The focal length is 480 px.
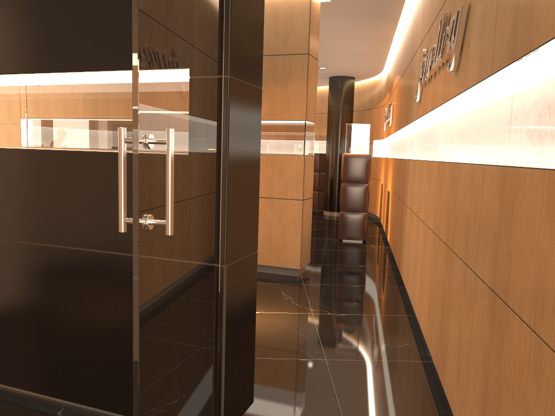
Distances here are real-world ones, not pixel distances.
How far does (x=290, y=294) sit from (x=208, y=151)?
3.27 m

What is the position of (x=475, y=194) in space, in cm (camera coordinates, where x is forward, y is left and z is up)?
(234, -96, 6)

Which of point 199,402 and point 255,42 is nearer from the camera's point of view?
point 199,402

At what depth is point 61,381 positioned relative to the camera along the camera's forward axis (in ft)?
8.83

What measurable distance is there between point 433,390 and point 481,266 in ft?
4.13

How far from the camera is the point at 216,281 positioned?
7.31 feet

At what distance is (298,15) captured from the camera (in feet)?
17.8

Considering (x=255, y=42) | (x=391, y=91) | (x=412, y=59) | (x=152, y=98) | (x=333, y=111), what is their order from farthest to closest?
(x=333, y=111) > (x=391, y=91) > (x=412, y=59) > (x=255, y=42) > (x=152, y=98)

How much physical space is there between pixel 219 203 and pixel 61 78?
3.65 feet

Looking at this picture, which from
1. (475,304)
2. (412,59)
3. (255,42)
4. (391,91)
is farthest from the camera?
(391,91)

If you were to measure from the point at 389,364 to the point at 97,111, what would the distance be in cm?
254

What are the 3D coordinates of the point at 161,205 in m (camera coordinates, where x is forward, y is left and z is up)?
(1.54, 0.37, 0.01)

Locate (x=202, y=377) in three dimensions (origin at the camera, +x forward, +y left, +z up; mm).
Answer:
(2083, 325, -734)

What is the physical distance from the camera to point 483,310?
2.10 metres

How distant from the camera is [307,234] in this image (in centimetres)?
589

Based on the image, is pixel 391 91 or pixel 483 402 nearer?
pixel 483 402

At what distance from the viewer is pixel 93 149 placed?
2470mm

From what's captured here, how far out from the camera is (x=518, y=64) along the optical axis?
1817 mm

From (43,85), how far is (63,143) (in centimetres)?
33

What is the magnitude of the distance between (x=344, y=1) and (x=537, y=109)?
15.4 ft

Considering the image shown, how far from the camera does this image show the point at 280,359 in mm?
3443

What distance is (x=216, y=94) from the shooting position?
2.08 m
